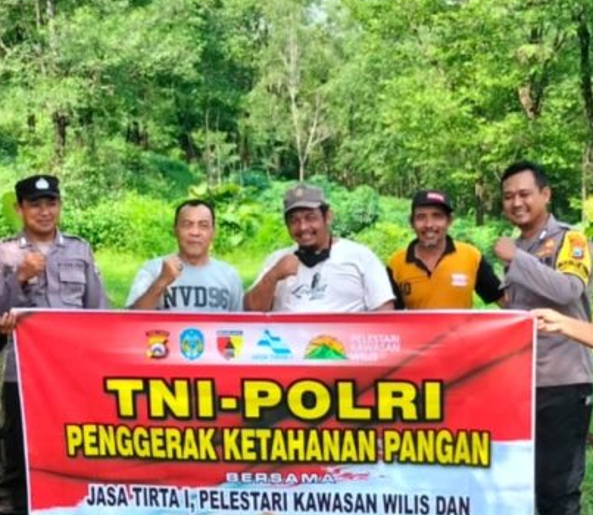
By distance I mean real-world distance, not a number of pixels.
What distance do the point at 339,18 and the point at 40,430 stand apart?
1515 inches

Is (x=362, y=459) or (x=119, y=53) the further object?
(x=119, y=53)

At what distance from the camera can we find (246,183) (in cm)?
3563

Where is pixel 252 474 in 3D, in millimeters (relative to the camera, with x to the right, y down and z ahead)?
(-197, 967, 3964)

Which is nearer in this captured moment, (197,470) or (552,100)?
(197,470)

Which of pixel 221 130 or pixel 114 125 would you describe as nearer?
pixel 114 125

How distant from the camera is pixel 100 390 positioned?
13.4 ft

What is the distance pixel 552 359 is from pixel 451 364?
16.7 inches

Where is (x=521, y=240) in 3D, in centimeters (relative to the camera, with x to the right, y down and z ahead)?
(97, -7, 390)

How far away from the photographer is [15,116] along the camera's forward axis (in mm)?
22986

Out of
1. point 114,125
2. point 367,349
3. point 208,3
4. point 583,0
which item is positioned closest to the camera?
point 367,349

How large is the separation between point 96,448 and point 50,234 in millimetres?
1011

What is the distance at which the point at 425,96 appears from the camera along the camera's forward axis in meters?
19.9

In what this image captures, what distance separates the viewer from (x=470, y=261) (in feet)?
13.6

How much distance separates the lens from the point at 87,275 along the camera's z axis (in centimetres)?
434

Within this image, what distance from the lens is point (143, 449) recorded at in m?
4.05

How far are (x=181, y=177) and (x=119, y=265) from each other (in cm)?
2075

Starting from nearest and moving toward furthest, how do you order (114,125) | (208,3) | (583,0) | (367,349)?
(367,349) → (583,0) → (114,125) → (208,3)

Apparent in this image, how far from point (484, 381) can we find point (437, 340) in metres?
0.26

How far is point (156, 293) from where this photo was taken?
4191mm

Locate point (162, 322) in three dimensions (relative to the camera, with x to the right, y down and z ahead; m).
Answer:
(-0.59, 0.29, 4.02)

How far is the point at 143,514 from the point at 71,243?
1.31 m

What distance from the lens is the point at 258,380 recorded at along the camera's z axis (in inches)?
156
